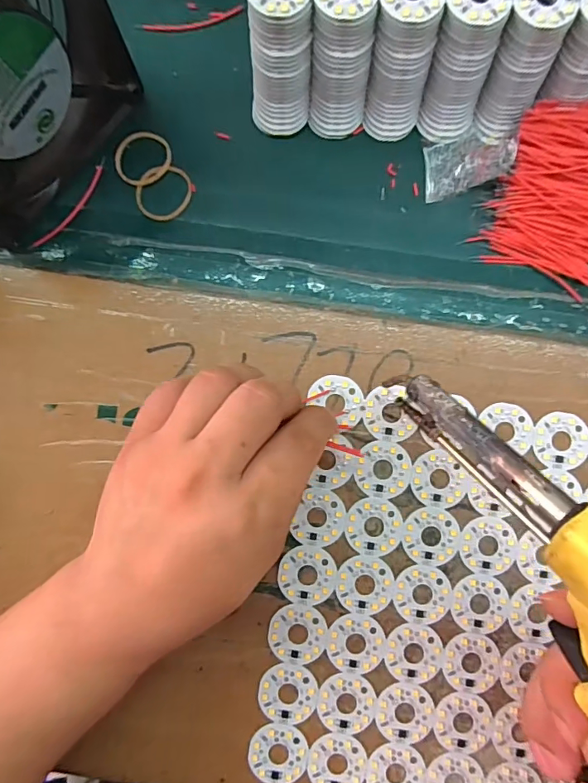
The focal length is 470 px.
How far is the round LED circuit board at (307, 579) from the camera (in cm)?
24.7
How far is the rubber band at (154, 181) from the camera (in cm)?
26.3
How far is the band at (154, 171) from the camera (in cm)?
26.3
